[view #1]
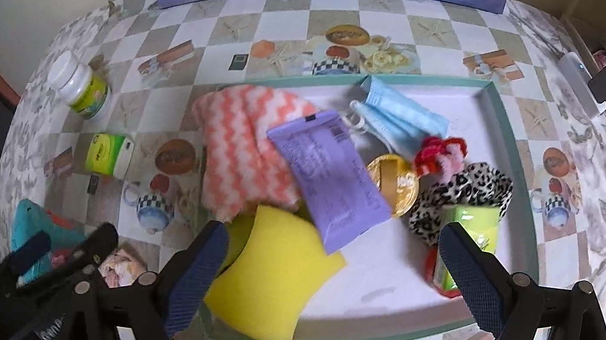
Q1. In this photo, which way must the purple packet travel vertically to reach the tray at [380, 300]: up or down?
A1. down

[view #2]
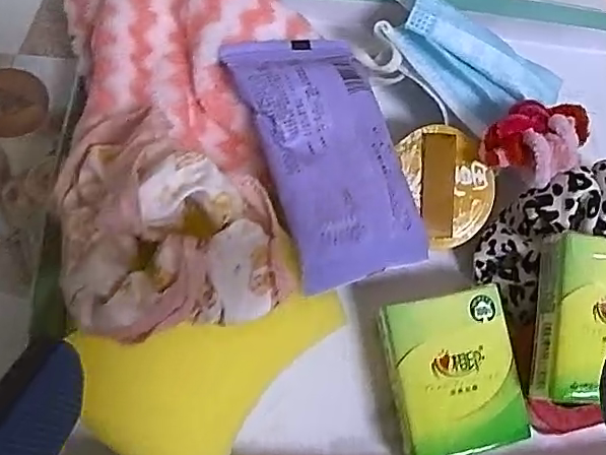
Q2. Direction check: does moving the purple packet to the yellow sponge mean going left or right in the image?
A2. left

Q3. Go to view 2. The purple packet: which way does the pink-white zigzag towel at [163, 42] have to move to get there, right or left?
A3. right

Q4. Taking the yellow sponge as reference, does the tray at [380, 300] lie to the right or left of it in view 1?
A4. right

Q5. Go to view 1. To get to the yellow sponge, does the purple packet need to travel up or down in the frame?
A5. down

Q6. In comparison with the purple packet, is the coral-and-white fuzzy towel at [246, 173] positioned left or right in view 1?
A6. left

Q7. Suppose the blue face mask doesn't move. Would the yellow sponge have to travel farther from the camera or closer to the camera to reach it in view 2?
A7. farther

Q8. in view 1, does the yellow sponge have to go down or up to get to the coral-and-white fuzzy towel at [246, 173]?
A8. up

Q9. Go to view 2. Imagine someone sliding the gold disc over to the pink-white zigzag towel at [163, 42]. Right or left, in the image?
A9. left

